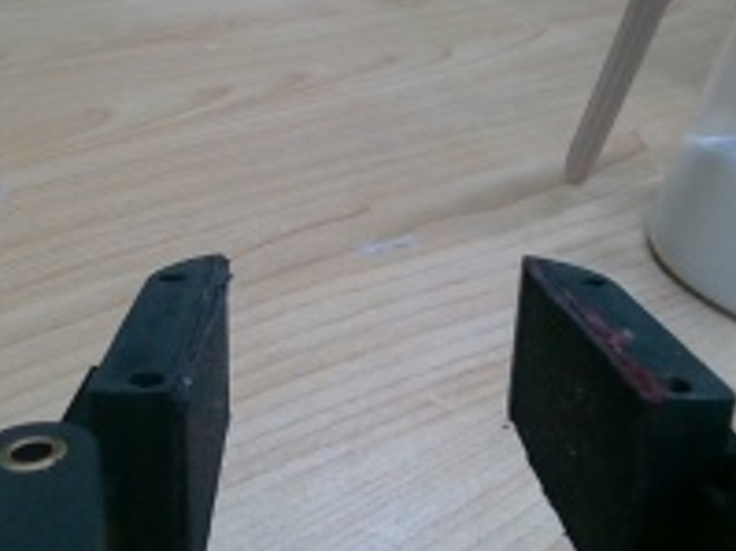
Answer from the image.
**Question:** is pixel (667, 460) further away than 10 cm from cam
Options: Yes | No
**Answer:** No

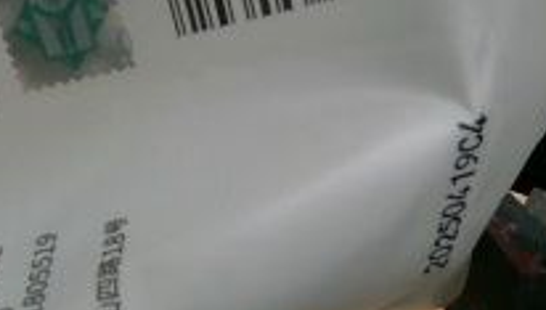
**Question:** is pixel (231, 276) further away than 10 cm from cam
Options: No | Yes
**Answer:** No

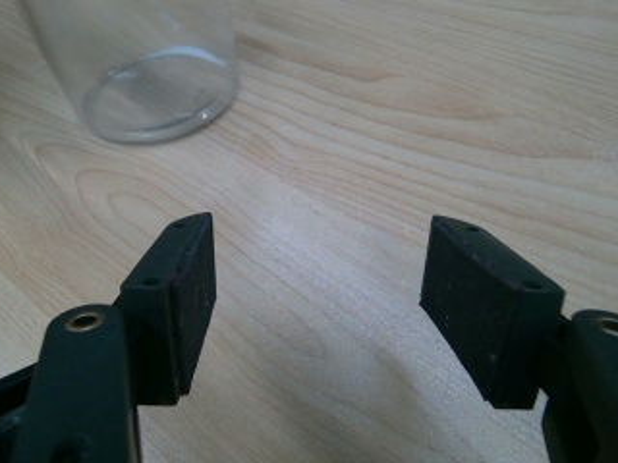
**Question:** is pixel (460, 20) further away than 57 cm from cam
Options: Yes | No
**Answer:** No

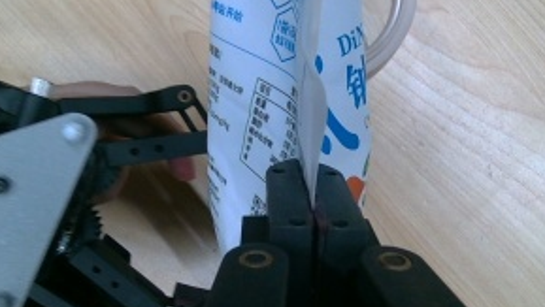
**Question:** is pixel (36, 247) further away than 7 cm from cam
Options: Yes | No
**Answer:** Yes

